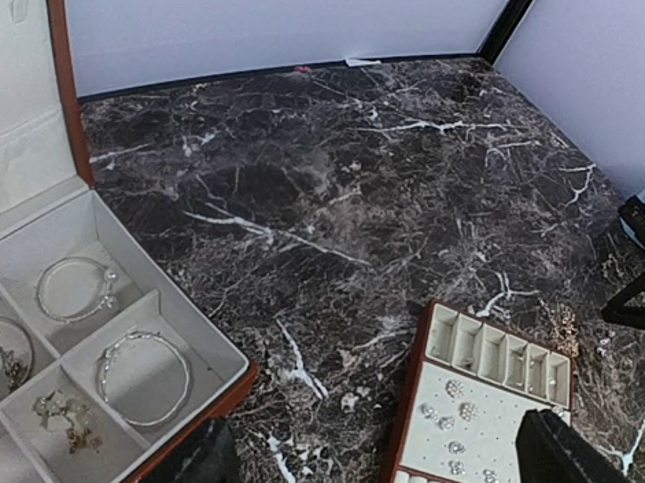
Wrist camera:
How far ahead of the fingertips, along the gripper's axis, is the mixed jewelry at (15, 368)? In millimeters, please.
About 104 mm.
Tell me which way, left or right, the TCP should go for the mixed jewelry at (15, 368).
Left.
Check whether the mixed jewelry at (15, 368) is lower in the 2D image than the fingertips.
No.
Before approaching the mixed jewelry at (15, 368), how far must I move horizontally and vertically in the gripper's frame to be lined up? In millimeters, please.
Left: 237 mm; down: 116 mm.
